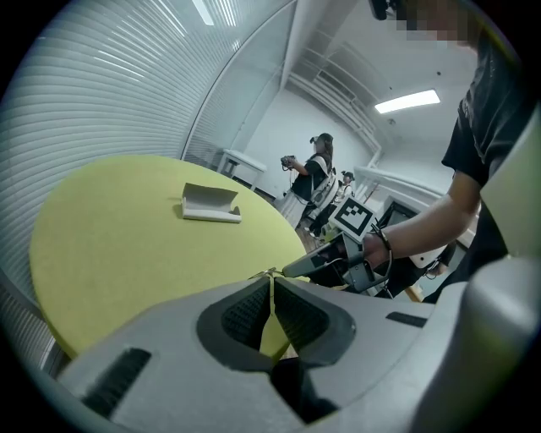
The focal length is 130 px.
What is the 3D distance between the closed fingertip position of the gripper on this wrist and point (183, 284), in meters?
0.154

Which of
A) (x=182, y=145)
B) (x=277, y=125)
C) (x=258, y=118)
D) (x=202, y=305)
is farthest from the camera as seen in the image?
(x=277, y=125)

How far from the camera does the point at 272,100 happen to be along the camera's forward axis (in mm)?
2307

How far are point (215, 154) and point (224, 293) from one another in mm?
1667

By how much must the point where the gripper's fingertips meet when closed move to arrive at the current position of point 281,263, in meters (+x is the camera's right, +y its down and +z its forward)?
(0.022, 0.076, 0.211)

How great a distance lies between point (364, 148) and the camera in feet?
8.920

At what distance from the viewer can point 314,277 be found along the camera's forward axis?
0.235 metres

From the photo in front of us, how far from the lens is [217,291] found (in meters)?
0.074

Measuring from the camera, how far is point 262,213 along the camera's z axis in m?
0.540

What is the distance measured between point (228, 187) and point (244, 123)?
65.10 inches

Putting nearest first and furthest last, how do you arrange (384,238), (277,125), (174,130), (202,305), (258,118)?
(202,305) → (384,238) → (174,130) → (258,118) → (277,125)

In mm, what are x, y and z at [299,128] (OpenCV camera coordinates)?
(702, -2006, 2604)

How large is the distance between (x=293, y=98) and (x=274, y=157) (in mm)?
1504

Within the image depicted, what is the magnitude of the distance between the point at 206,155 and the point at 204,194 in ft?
3.646

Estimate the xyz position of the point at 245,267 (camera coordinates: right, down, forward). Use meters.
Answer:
(-0.050, 0.111, 0.252)

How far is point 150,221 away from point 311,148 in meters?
3.287

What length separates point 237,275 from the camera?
0.224 meters

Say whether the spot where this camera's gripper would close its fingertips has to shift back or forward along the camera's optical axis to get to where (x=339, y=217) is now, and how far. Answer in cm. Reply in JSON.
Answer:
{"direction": "forward", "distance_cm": 8.6}

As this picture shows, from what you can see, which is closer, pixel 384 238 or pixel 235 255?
pixel 384 238

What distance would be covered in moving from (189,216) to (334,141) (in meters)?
3.513

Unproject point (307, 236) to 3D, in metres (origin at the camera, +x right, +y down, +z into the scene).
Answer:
(0.784, 0.459, 2.567)

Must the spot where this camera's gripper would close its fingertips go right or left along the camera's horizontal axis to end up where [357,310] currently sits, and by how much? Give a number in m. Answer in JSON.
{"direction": "right", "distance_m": 0.035}

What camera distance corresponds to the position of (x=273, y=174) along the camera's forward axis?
3052 millimetres

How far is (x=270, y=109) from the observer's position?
95.76 inches

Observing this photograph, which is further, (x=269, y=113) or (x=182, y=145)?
(x=269, y=113)

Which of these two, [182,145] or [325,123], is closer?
[182,145]

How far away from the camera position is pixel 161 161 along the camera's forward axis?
0.451 m
